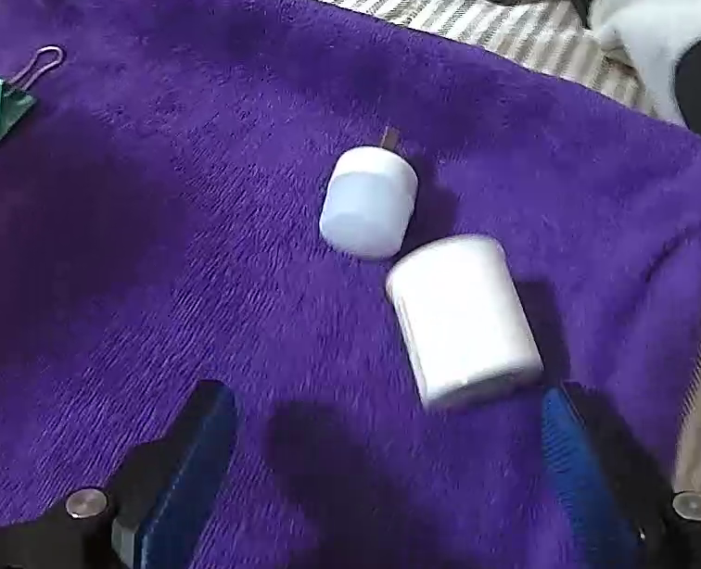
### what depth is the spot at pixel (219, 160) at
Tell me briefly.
0.173 meters from the camera.

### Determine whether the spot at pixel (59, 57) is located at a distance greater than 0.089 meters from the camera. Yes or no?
yes

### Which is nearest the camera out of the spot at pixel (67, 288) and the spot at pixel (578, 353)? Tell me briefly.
Should be the spot at pixel (578, 353).

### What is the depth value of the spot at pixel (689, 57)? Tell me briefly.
It's about 0.130 meters away.

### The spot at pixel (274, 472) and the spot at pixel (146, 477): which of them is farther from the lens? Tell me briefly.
The farther one is the spot at pixel (274, 472).

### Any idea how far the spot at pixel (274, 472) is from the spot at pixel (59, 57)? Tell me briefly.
I get 0.183 meters.

